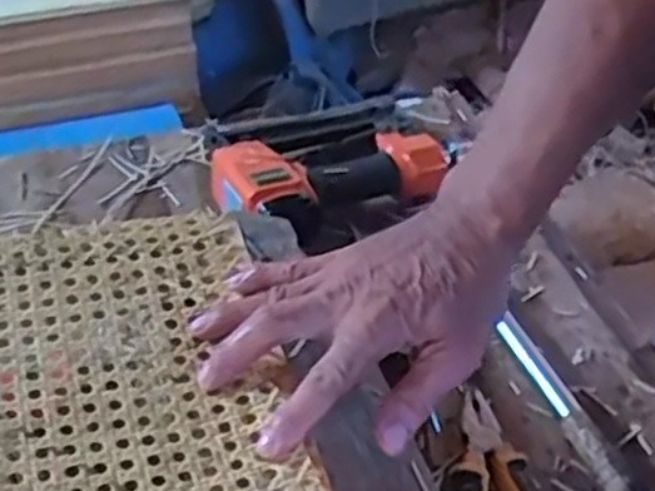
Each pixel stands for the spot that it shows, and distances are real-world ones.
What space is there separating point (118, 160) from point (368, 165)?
0.235 meters

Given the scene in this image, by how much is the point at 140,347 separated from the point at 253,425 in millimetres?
87

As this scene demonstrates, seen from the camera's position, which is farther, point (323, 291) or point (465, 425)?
point (465, 425)

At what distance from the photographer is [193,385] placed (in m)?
0.490

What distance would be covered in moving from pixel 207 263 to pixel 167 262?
0.026 meters

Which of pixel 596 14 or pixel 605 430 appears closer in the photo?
pixel 596 14

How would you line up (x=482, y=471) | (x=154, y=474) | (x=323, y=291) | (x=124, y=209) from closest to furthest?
(x=154, y=474) → (x=323, y=291) → (x=482, y=471) → (x=124, y=209)

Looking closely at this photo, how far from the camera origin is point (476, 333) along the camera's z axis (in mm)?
484

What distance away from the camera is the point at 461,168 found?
50.4cm

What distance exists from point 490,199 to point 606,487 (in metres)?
0.223

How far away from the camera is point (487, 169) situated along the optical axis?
48.7 centimetres

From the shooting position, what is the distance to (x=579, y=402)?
63.3 cm

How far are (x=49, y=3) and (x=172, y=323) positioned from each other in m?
1.551

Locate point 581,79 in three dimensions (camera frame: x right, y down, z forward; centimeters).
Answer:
(12.7, -8.2, 46.4)

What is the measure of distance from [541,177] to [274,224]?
0.233m

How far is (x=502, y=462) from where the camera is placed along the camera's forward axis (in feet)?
1.901

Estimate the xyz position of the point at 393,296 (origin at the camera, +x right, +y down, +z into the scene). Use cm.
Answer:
(3.5, 2.8, 47.0)

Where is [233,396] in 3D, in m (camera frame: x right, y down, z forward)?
(-0.053, 0.085, 0.482)

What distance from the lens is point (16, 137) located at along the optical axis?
73.06 inches

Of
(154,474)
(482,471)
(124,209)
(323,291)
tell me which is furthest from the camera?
(124,209)

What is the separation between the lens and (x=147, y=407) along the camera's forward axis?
0.470 metres

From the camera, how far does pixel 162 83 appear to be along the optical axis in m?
2.107

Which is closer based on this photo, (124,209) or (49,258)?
(49,258)
